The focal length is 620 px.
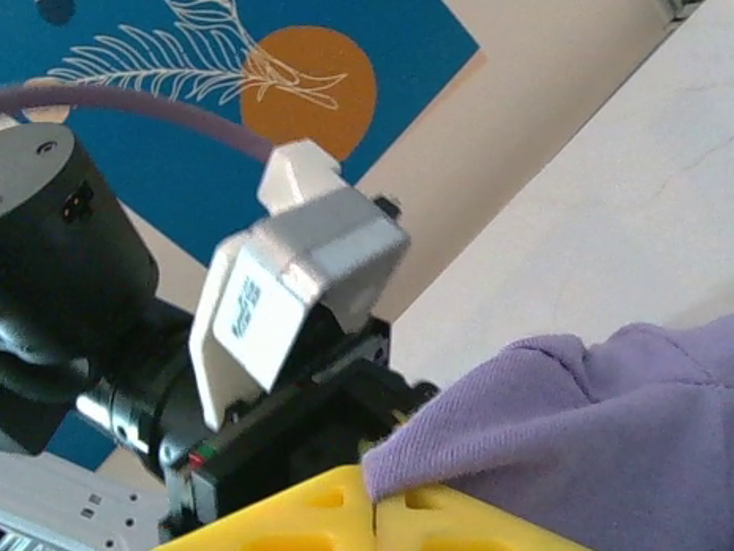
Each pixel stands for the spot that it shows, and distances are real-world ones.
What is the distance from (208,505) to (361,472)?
9.2 centimetres

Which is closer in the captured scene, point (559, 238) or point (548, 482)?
point (548, 482)

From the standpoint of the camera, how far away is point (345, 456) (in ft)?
0.58

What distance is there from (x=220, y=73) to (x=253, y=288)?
566 mm

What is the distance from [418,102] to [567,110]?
0.20 metres

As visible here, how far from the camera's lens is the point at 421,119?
74.5cm

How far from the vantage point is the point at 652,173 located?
22.56 inches

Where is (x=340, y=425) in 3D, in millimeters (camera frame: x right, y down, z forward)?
(-8, 46, 191)

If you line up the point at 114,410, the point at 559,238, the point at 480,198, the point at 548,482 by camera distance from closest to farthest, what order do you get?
the point at 548,482
the point at 114,410
the point at 559,238
the point at 480,198

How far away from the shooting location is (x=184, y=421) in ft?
0.68

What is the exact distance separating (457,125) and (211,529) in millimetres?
731

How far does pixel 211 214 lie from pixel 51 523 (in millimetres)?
371

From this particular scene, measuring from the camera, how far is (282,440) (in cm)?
17.5

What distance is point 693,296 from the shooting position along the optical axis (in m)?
0.45

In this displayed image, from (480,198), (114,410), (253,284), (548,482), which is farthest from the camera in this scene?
(480,198)

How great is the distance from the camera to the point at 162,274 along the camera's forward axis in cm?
71.3

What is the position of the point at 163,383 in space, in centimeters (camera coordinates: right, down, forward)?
(-7.0, 3.7, 21.3)

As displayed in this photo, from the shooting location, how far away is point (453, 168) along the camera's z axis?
77.6 cm

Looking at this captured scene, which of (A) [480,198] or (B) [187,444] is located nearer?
(B) [187,444]

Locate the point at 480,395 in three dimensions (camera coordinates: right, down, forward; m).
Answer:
(0.018, 0.019, 0.098)

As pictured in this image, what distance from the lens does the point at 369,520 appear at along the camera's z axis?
74 mm

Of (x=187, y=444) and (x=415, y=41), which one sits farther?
(x=415, y=41)

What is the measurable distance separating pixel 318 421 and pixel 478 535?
118mm
